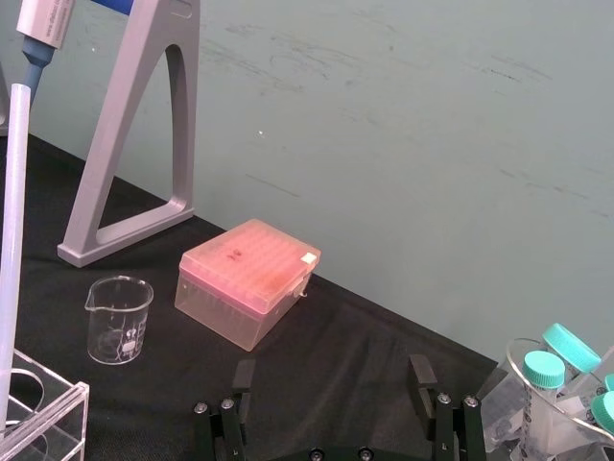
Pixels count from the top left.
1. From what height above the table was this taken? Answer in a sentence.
The camera is 0.226 m above the table.
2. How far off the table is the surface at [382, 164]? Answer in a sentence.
Relative to the table, the height of the surface at [382, 164] is 0.087 m.
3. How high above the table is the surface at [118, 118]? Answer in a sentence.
Relative to the table, the height of the surface at [118, 118] is 0.128 m.
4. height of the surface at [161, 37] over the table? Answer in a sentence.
Measured up from the table, the surface at [161, 37] is at 0.193 m.
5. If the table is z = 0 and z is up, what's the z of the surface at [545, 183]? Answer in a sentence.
Measured up from the table, the surface at [545, 183] is at 0.156 m.
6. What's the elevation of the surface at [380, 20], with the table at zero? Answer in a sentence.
Measured up from the table, the surface at [380, 20] is at 0.287 m.
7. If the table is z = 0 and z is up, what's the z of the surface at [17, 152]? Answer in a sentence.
Measured up from the table, the surface at [17, 152] is at 0.148 m.
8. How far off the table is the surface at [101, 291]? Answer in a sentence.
The surface at [101, 291] is 0.042 m above the table.
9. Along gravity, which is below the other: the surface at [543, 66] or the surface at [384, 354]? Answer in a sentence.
Of the surface at [543, 66] and the surface at [384, 354], the surface at [384, 354] is lower.
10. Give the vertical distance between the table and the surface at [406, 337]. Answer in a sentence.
Measured up from the table, the surface at [406, 337] is at 0.000 m.
